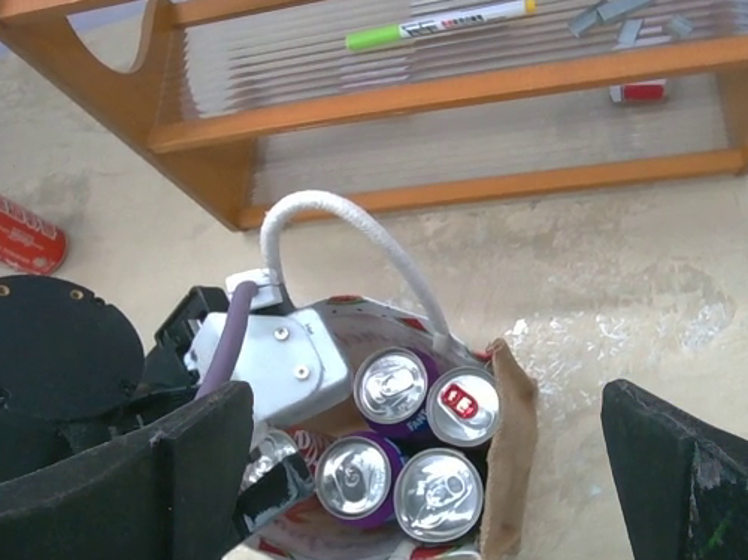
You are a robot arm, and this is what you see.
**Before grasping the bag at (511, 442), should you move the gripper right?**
Yes

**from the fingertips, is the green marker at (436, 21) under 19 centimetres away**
No

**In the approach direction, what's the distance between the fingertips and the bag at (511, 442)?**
0.10 metres

